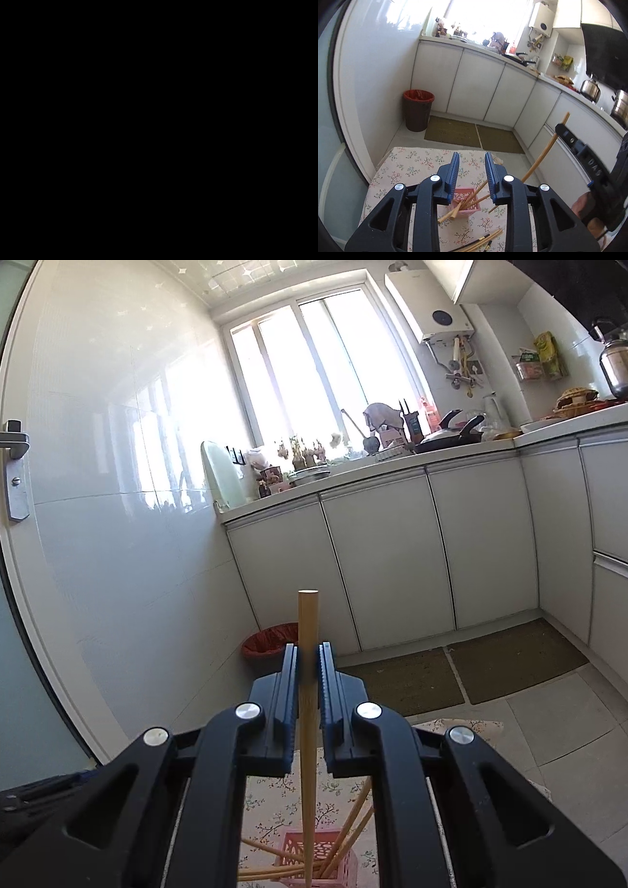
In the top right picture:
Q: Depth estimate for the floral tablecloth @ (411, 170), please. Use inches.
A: 15.4
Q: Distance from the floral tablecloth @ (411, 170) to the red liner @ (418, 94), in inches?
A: 30.4
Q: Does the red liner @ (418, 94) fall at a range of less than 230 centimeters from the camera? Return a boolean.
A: true
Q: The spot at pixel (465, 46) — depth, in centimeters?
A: 84.2
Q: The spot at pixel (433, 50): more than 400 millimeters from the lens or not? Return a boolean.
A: true
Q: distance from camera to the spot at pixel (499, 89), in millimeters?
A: 1118
